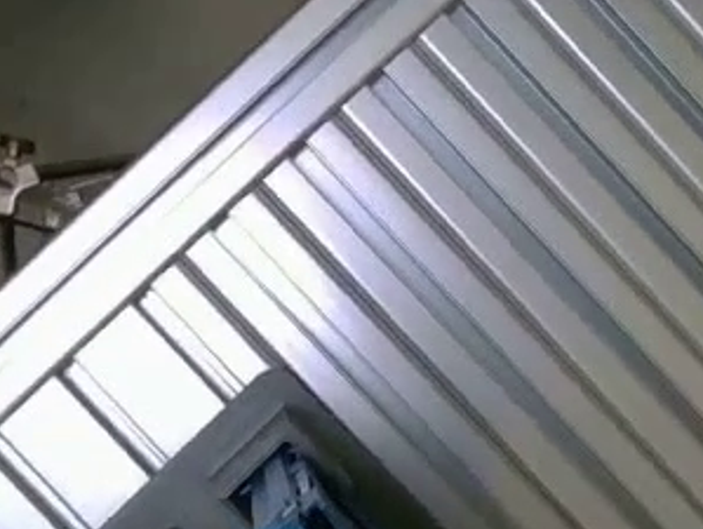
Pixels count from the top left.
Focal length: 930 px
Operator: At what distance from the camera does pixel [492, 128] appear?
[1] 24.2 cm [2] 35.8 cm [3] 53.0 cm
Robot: [2]
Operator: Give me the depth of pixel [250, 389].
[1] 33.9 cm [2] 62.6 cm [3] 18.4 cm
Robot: [1]
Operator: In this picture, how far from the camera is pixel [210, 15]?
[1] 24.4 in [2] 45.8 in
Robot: [2]
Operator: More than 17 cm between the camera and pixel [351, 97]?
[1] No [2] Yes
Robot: [2]
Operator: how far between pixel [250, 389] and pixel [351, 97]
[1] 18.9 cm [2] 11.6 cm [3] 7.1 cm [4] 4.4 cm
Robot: [2]
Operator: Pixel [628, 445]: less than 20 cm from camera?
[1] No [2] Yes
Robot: [1]
